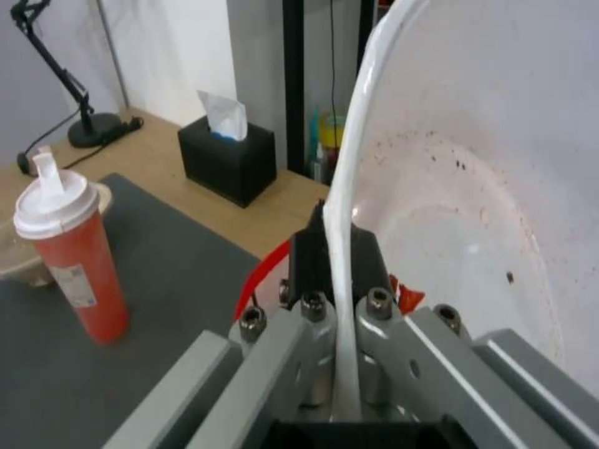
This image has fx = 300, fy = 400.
- viewer distance to the black tissue box (inches): 25
- the red drink cup depth value (inches): 14
- est. length of the printed label at (72, 278) (inches): 2
